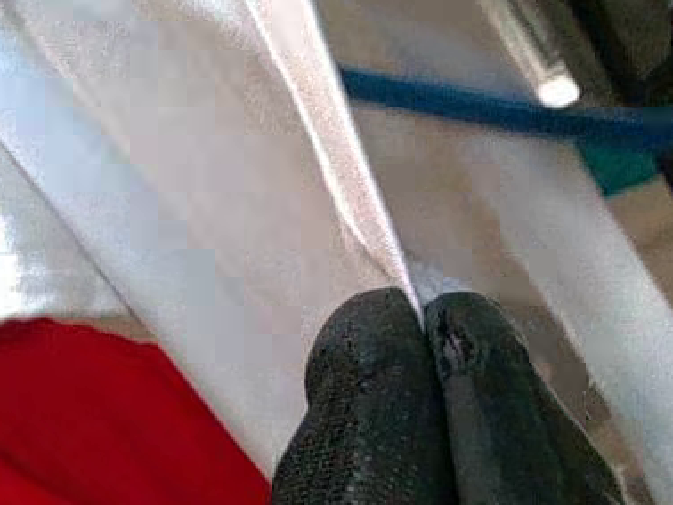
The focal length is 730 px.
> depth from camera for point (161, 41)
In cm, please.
~12.8 cm
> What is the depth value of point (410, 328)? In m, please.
~0.078 m
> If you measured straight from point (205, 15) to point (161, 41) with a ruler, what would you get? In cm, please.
~1.4 cm
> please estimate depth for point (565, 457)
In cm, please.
~6.2 cm
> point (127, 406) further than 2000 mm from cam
Nope
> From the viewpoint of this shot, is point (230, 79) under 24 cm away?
Yep
